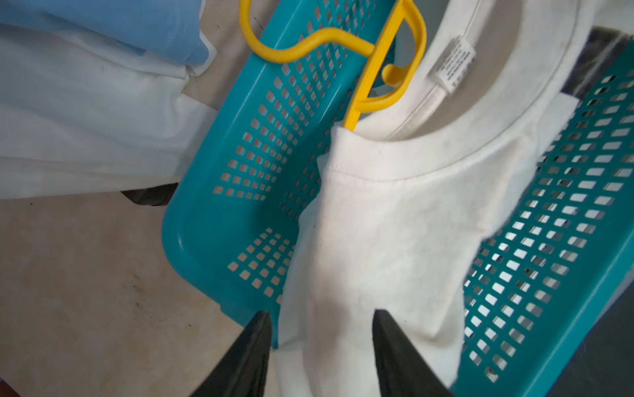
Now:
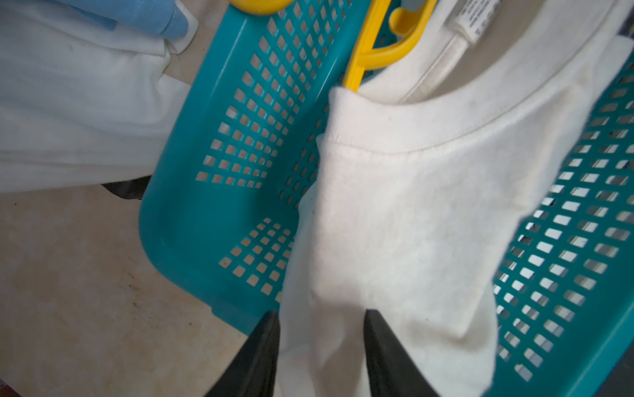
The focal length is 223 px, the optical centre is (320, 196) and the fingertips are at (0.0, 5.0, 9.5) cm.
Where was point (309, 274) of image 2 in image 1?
[308, 279]
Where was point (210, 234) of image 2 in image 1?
[220, 240]
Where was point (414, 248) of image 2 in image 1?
[397, 260]
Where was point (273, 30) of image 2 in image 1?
[286, 71]
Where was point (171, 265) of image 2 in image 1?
[187, 266]
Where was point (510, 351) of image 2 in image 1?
[480, 356]
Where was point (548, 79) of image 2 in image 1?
[504, 130]
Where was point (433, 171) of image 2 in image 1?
[414, 197]
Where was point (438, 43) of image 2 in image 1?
[422, 90]
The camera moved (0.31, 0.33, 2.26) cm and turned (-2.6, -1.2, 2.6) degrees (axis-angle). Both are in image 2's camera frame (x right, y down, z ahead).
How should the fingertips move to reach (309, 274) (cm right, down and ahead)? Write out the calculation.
Same point in image 1: (308, 279)
Lens distortion: small
Corrected for the turn = (308, 279) rotated by (2.6, 1.2, -2.6) degrees = (316, 268)
Disparity in x = 316 - 309 = 7 px, too small to triangulate
Estimated depth ≈ 9.5 cm
Right of the camera ≈ -0.5 cm
Down from the camera ≈ 3.1 cm
From the fingertips = (right, down, depth) - fingertips = (-0.5, 3.1, 9.5) - (0.0, 5.0, 9.5) = (-0.5, -1.9, 0.0) cm
Is that point where the fingertips would close? maybe
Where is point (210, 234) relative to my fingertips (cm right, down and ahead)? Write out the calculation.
Same point in image 1: (220, 240)
Lens distortion: small
Corrected for the turn = (220, 240) rotated by (2.6, 1.2, -2.6) degrees = (228, 234)
Disparity in x = 228 - 210 = 18 px
Pixels from centre = 228 - 320 = -92 px
Depth = (focal length × move right - pixels from centre × move ahead) / disparity = (223 × 0.31 - (-92) × 2.26) / 18 = (69.13 - (-207.92)) / 18 = 277.05 / 18 = 15.4 cm
Right of the camera ≈ -7.6 cm
Down from the camera ≈ 2.4 cm
From the fingertips = (right, down, depth) - fingertips = (-7.6, 2.4, 15.4) - (0.0, 5.0, 9.5) = (-7.6, -2.6, 5.9) cm
Is that point where the fingertips would close? no
